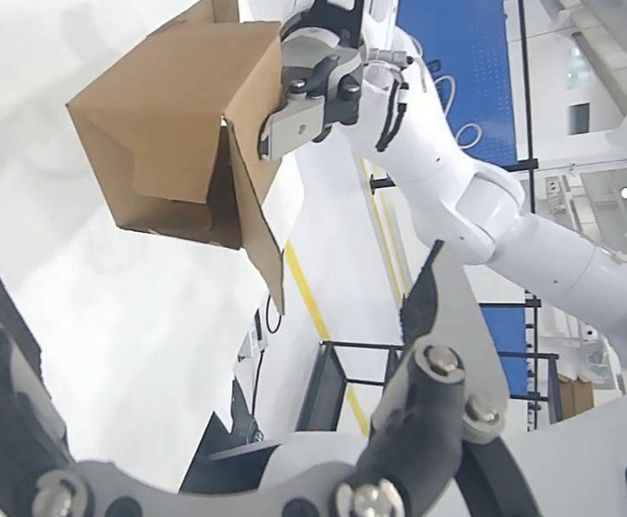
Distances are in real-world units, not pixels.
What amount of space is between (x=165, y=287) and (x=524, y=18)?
9.905ft

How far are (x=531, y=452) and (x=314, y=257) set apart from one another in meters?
2.01

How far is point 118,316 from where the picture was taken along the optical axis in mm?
361

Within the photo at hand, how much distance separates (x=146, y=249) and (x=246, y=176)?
263 millimetres

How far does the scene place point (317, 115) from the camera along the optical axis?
23.1 centimetres

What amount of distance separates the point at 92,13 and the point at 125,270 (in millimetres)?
240

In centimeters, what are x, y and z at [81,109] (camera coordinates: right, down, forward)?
(-10.5, -6.8, 17.0)

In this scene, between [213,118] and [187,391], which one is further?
[187,391]

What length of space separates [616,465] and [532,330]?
373.7 centimetres

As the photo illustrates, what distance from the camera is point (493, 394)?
9.6cm

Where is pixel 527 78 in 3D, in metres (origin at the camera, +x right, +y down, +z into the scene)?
(1.345, -1.139, 2.849)

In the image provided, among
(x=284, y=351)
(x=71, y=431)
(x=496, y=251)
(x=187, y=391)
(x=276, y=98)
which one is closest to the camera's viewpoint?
(x=276, y=98)

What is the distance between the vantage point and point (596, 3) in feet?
17.61

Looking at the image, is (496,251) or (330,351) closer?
(496,251)

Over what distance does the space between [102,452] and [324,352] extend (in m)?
2.08

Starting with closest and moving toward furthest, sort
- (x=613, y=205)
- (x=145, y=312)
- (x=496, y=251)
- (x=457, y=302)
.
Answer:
1. (x=457, y=302)
2. (x=145, y=312)
3. (x=496, y=251)
4. (x=613, y=205)

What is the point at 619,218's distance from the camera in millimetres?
5466

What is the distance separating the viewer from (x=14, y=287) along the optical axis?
0.26 m

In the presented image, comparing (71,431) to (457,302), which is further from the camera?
(71,431)

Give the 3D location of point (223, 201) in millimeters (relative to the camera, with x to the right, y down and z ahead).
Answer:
(-44, -28, 206)

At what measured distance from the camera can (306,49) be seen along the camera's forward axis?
251 millimetres

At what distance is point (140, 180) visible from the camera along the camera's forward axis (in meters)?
0.19

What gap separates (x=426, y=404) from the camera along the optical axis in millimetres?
85
